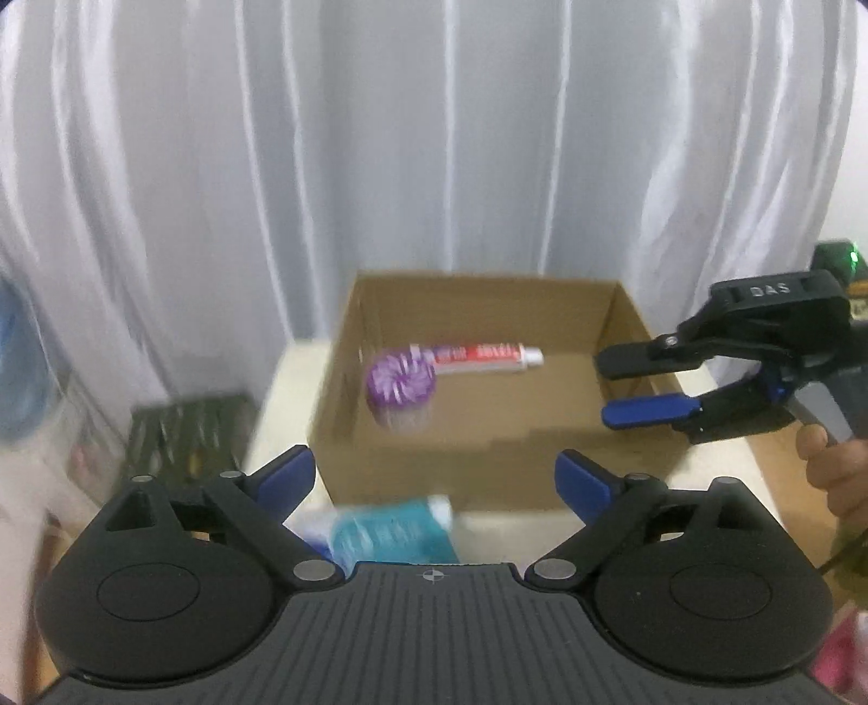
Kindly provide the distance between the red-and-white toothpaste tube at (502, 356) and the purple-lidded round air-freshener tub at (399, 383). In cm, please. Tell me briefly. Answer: Just about 13.5 cm.
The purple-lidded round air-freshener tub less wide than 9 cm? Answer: Yes.
